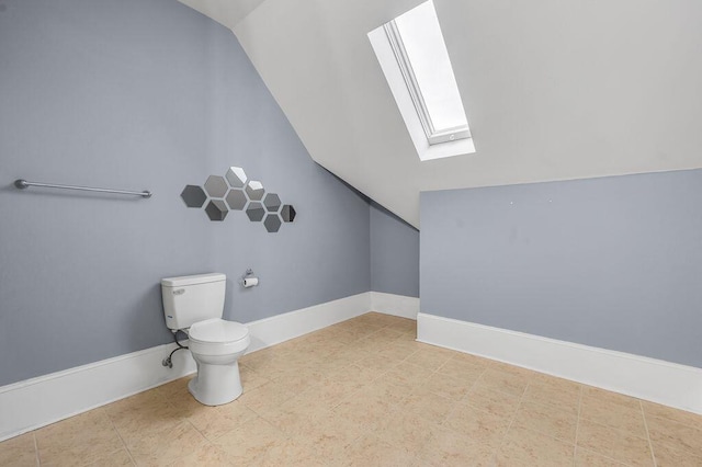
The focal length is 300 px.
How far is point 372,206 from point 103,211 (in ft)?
8.79

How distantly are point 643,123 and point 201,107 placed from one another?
2.81 meters

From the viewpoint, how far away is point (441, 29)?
163 centimetres

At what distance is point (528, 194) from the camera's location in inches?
89.3

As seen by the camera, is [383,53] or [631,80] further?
[383,53]

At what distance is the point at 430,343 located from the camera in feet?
8.96

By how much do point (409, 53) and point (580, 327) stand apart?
2.25 meters

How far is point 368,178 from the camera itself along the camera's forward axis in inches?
119

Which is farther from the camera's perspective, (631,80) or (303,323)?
(303,323)

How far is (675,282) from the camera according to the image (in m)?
1.76

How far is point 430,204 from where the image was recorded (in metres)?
2.77

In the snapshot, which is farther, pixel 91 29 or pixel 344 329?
pixel 344 329

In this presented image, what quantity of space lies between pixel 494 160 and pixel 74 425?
305 cm

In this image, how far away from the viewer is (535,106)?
1.76 meters

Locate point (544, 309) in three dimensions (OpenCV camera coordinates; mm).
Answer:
(1437, 566, 2191)

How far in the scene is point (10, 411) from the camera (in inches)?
58.4

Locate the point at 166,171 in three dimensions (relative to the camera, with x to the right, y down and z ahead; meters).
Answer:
(-1.28, -0.43, 2.04)

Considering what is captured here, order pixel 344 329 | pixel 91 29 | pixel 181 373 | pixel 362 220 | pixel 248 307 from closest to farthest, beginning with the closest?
pixel 91 29
pixel 181 373
pixel 248 307
pixel 344 329
pixel 362 220

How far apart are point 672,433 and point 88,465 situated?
2.83 m

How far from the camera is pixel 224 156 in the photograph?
2.35m

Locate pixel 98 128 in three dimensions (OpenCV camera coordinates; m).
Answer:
(-1.52, -0.63, 1.77)

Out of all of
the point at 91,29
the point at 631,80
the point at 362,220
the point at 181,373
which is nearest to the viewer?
the point at 631,80

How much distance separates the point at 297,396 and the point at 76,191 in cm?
178
